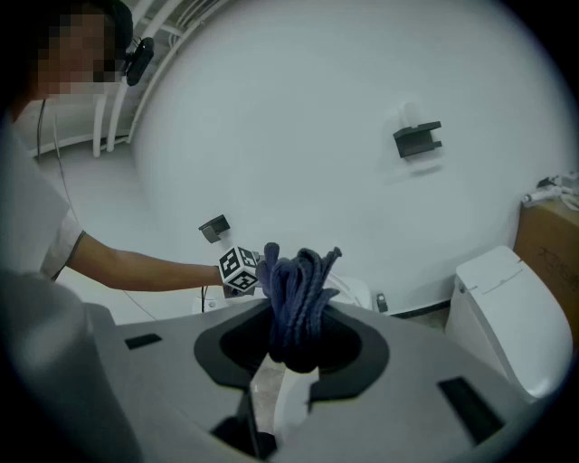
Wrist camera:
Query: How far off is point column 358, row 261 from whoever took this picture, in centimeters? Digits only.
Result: 66
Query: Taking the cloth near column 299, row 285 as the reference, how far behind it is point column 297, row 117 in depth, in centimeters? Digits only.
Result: 38
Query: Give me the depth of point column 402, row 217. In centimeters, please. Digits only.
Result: 50
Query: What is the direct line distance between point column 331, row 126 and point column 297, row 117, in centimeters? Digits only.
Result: 15
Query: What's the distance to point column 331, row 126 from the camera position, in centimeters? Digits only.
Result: 45
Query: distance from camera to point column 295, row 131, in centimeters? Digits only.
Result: 50
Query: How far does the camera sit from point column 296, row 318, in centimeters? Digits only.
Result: 8
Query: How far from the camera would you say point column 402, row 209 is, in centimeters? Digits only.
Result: 49
